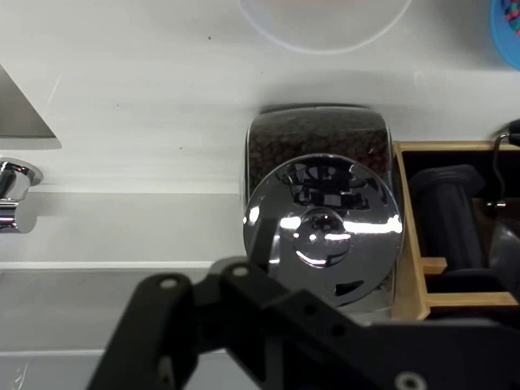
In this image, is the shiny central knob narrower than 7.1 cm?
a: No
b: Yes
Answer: b
